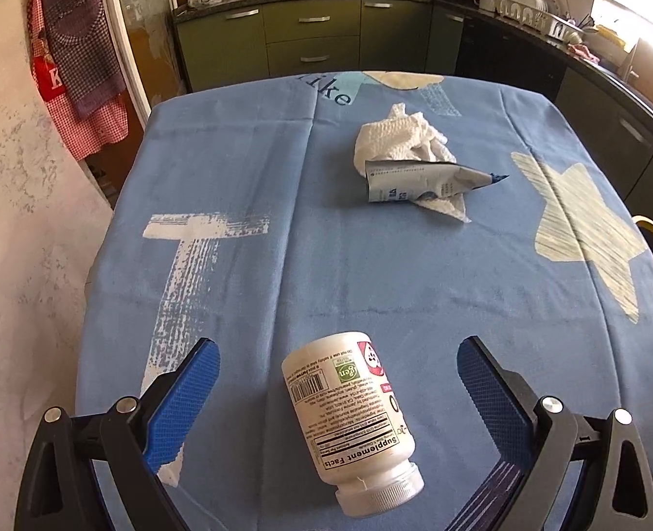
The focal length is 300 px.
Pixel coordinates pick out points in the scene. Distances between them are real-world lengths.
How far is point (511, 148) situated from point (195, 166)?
0.352 metres

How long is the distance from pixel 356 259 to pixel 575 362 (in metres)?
0.183

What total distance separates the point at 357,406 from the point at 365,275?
101 mm

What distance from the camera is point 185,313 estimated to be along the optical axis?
18.5 cm

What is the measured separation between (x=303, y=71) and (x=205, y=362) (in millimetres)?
1534

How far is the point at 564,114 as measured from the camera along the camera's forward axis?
649mm

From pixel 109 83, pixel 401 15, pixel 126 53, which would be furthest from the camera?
pixel 401 15

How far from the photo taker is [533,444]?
5.4 cm

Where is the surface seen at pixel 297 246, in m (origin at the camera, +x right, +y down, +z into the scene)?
(-0.020, -0.014, 0.213)

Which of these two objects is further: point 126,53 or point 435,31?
point 435,31

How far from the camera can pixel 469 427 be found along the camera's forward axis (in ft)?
0.459

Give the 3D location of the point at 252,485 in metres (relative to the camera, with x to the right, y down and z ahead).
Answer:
(-0.041, 0.119, 0.127)

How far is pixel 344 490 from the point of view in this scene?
101 mm

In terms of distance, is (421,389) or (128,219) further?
(128,219)

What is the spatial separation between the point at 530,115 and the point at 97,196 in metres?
1.213

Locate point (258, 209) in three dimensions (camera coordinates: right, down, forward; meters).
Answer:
(-0.055, -0.044, 0.233)

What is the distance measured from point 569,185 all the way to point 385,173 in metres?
0.238

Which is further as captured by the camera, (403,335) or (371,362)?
(403,335)

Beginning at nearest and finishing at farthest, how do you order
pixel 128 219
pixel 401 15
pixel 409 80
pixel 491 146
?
pixel 128 219, pixel 491 146, pixel 409 80, pixel 401 15

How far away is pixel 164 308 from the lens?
0.187 metres

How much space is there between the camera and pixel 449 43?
3.477 feet

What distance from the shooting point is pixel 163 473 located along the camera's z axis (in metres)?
0.126

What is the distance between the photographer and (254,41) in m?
1.073
